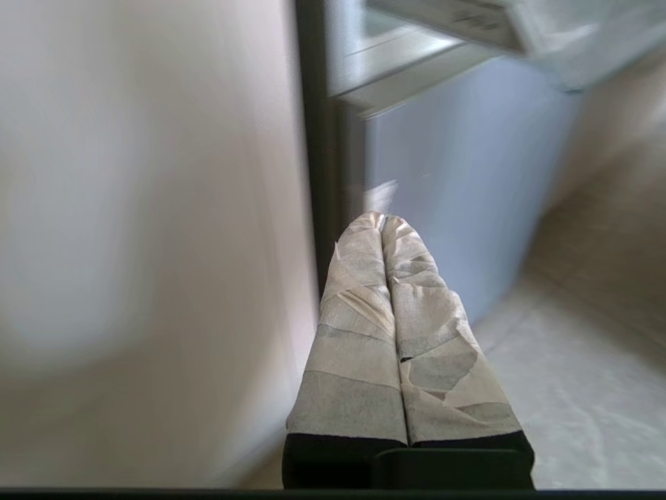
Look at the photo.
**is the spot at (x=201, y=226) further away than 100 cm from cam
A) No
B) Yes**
A

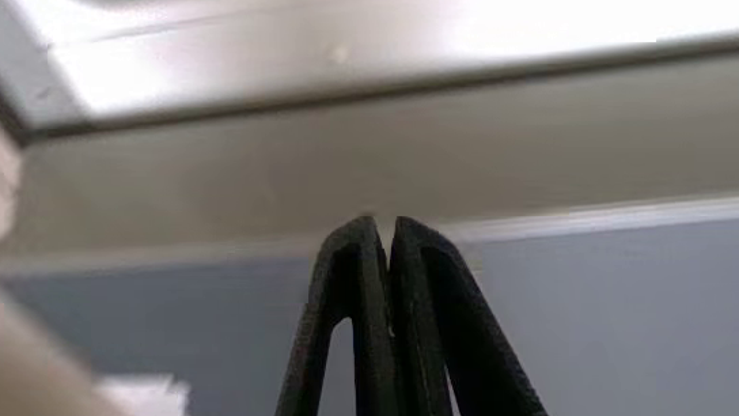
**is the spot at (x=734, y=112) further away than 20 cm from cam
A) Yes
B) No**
A

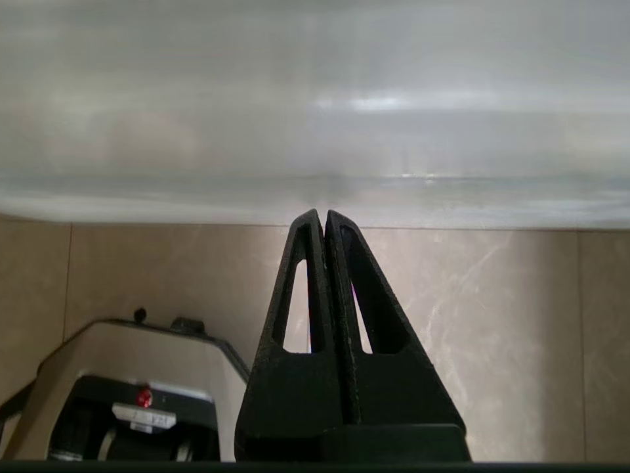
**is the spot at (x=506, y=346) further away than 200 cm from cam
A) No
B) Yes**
A

